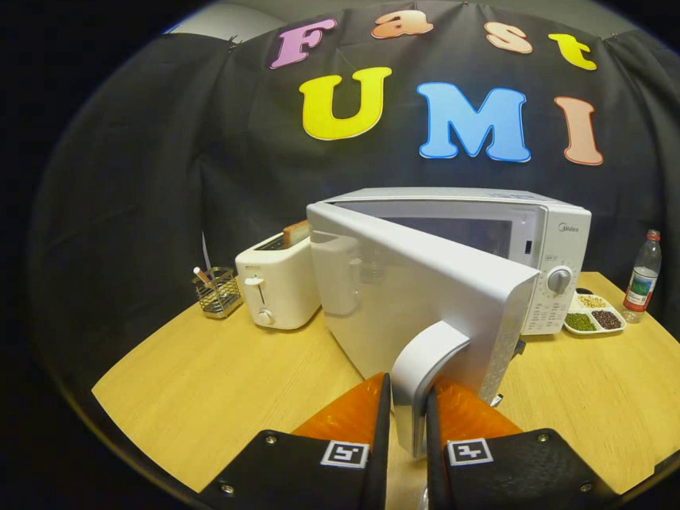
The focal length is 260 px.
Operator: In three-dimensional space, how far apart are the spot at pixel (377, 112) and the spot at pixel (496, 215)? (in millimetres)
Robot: That's roughly 613mm.
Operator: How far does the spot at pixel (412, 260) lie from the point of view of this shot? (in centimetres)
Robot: The camera is 13.8cm from the spot at pixel (412, 260).
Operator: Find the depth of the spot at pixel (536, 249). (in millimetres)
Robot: 261mm, roughly.
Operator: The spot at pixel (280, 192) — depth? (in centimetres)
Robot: The spot at pixel (280, 192) sits about 85.9cm away.
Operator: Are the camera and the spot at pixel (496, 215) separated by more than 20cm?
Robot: yes
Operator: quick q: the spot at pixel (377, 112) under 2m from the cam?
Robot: yes
